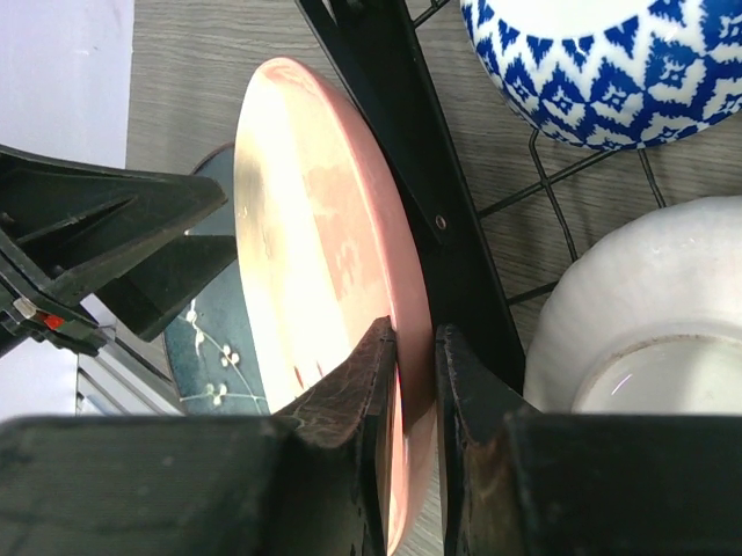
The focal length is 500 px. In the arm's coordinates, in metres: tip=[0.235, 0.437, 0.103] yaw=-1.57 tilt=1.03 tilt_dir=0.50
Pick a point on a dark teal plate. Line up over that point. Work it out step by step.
Dark teal plate: pixel (210, 352)
Spot straight below the gripper: (498, 322)
Gap right in the picture ≈ -0.243 m
Gap up in the picture ≈ -0.041 m
Picture right, in the arm's axes = (cos(yaw), sin(yaw)) = (cos(-1.57), sin(-1.57)) = (0.001, -1.000)
Picture up, in the arm's axes = (-sin(yaw), cos(yaw)) = (1.000, 0.001)
Move = gap right · picture right + gap up · picture up = -0.243 · (0.001, -1.000) + (-0.041) · (1.000, 0.001) = (-0.041, 0.243) m
Target = tip + move = (0.235, 0.437) + (-0.041, 0.243) = (0.194, 0.680) m
Length of the move = √((-0.041)² + 0.243²) = 0.246 m
Already lined up (within 0.02 m)? 0.246 ≥ 0.02, so no
